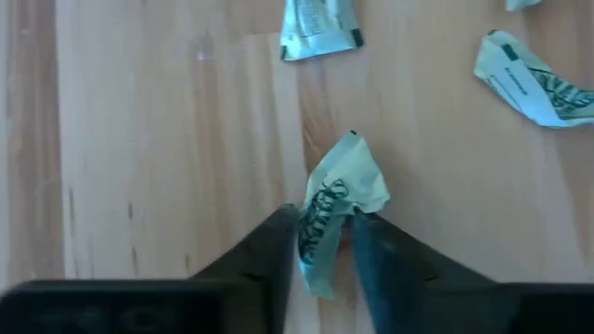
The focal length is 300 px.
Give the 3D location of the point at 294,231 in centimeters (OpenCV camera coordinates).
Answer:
(-0.1, 1.9, 9.2)

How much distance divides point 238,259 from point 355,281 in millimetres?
56

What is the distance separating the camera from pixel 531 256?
0.365ft

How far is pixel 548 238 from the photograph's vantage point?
112 mm

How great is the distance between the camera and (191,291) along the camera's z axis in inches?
1.36

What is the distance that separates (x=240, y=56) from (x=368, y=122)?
2.09 inches

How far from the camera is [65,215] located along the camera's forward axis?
0.10m

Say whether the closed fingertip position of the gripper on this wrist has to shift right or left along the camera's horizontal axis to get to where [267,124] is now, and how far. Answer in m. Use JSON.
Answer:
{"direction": "left", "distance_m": 0.021}

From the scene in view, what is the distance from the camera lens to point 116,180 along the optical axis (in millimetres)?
105

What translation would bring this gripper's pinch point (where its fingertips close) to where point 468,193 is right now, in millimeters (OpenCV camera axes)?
(53, -10, 2)

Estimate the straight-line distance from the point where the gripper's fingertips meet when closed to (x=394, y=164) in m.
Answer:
0.03

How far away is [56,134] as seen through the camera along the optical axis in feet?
0.34

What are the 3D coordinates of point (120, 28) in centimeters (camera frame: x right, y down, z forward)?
(-6.5, -5.2, 10.9)

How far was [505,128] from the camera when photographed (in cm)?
11.4

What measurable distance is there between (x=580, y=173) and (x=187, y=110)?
5.92 inches

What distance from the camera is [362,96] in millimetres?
112

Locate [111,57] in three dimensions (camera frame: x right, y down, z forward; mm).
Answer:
(-68, -41, 108)

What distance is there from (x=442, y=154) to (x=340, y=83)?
0.05 m

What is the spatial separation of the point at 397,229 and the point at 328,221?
2.1 cm

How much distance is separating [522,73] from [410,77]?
38 millimetres

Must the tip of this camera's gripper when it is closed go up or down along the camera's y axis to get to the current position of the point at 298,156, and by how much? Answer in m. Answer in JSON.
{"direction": "up", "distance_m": 0.024}

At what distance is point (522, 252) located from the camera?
0.11m
